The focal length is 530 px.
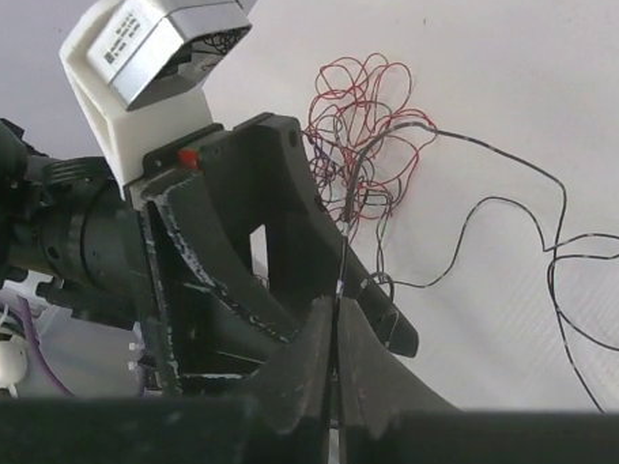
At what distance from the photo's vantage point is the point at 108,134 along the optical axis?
184 mm

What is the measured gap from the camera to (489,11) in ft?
1.437

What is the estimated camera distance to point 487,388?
0.331 metres

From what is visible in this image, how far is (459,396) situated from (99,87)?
0.919 ft

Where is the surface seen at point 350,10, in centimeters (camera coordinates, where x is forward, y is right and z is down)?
(56.4, 4.4, -23.3)

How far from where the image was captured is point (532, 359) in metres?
0.319

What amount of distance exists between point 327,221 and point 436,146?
0.709 ft

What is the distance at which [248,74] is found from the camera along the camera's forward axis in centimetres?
65.6

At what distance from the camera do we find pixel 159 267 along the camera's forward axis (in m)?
0.183

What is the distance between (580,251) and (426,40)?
0.247 m

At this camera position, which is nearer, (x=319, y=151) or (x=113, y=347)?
(x=319, y=151)

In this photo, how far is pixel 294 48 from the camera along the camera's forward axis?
0.607 m

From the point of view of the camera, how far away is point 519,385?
31.9 cm

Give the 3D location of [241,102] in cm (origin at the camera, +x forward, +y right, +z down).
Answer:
(64.4, -8.0, -15.4)

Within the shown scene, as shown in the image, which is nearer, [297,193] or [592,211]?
[297,193]

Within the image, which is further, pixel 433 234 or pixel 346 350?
pixel 433 234

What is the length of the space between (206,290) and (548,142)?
0.276m

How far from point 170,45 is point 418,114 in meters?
0.316

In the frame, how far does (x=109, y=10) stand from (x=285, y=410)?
0.498 ft

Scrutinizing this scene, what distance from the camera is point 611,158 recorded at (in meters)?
0.330

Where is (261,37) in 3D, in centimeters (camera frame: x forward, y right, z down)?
(66.4, -5.8, -23.9)

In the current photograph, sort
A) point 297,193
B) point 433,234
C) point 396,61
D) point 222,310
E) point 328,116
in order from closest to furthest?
point 222,310 → point 297,193 → point 433,234 → point 396,61 → point 328,116

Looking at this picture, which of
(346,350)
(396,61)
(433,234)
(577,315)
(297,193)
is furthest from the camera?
(396,61)
